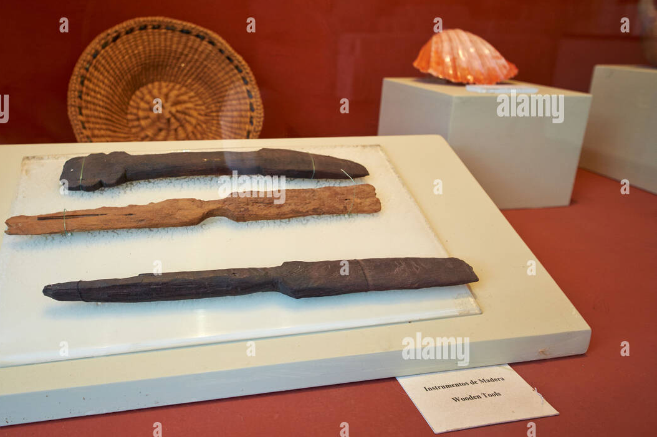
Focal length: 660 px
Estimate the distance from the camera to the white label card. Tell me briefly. About 510 mm from the camera.
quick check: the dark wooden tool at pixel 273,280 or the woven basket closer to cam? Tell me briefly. Closer: the dark wooden tool
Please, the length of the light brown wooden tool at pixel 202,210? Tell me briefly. Somewhere around 338 mm.
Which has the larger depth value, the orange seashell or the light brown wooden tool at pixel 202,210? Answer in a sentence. The orange seashell is further away.
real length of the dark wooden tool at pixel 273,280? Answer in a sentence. It's 346 mm long.
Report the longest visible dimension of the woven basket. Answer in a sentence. I make the woven basket about 259 mm.
